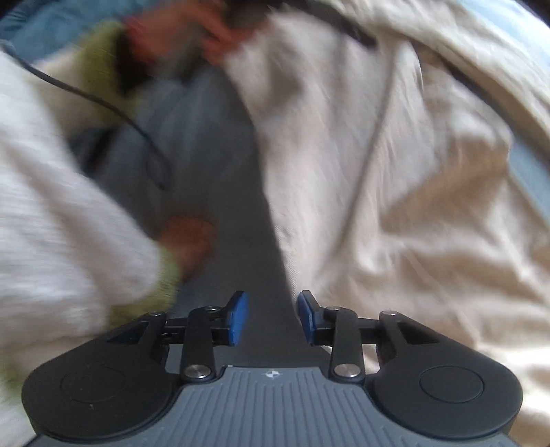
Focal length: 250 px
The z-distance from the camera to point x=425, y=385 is 4.8 centimeters.
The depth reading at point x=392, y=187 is 19.3 centimeters.
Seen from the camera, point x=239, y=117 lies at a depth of 27.2 centimeters.
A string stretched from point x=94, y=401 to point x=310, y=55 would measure 34.1 centimeters.
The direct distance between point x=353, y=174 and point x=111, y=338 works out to 20.5 centimeters.
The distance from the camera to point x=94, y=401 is 3.9 centimeters.
